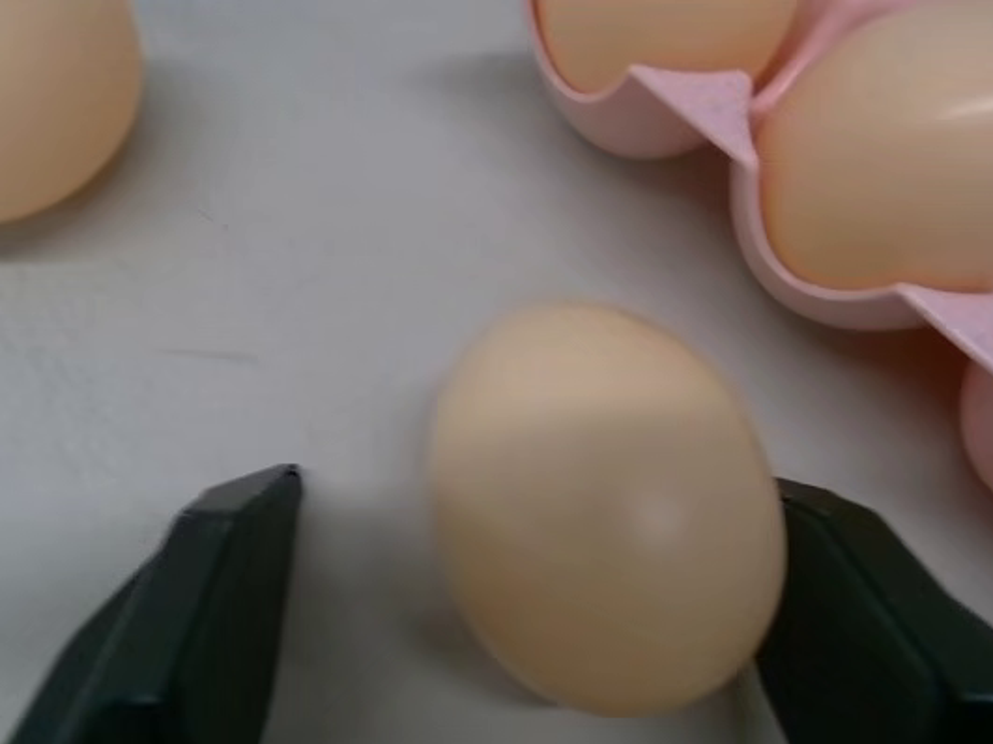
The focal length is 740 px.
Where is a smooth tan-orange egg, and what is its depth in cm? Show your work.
Position in the image: (597, 38)
Opposite edges: (546, 46), (778, 46)
Size in pixels = 778 - 546 = 232 px
Real size ≈ 3.2 cm
Depth = focal length · real size / size in pixels = 740 · 3.2 / 232 = 10.2 cm
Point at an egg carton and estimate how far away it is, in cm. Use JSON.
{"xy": [664, 113], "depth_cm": 10.0}
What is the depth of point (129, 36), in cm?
10.4
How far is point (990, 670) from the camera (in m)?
0.061
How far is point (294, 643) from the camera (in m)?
0.095
